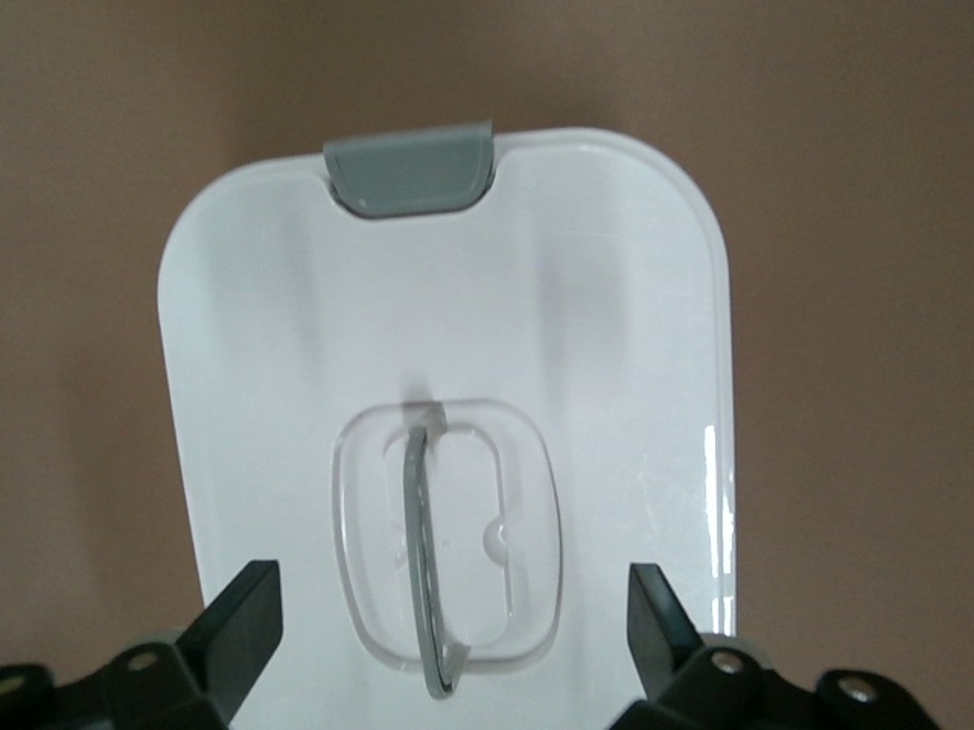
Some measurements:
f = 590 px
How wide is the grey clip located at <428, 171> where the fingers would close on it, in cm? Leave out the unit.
3
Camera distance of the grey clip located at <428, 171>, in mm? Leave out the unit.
218
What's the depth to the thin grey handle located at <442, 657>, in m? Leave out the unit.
0.23
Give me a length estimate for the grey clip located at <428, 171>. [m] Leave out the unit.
0.06
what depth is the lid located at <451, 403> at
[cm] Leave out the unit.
24
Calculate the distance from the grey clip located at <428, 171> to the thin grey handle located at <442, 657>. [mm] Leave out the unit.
189
